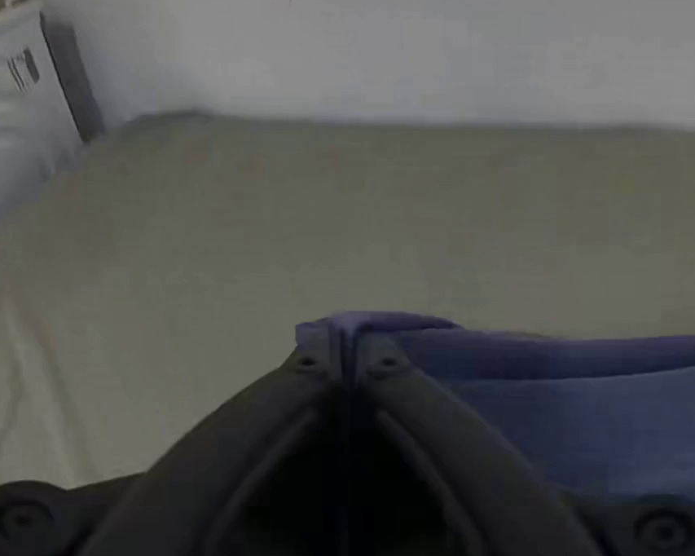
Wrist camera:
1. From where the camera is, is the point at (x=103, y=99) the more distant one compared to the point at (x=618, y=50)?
yes
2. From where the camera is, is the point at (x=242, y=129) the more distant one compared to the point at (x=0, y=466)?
yes
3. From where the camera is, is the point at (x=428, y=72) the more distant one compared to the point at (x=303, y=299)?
yes
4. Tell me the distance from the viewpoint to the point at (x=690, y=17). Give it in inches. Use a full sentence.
From the viewpoint of this photo, the point at (x=690, y=17) is 22.1 in away.
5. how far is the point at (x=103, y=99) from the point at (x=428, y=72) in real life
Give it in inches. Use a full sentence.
Between the point at (x=428, y=72) and the point at (x=103, y=99), the distance is 34.5 in.
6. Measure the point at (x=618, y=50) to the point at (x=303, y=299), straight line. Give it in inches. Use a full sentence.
The straight-line distance between the point at (x=618, y=50) and the point at (x=303, y=299) is 26.4 in.
